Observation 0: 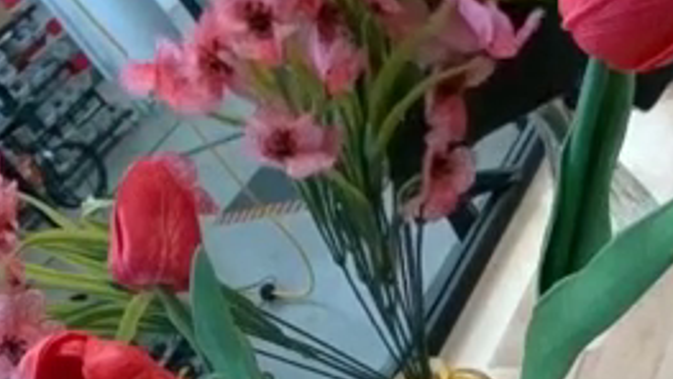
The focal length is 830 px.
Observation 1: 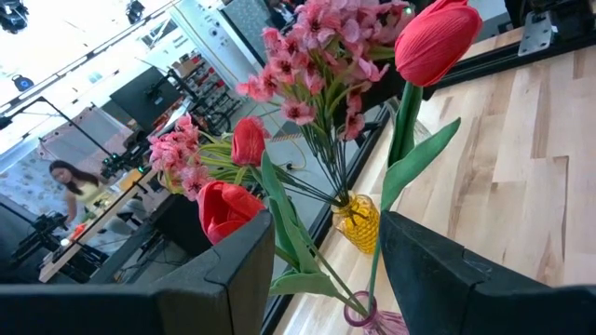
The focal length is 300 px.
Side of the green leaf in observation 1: right.
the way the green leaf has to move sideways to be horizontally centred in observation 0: left.
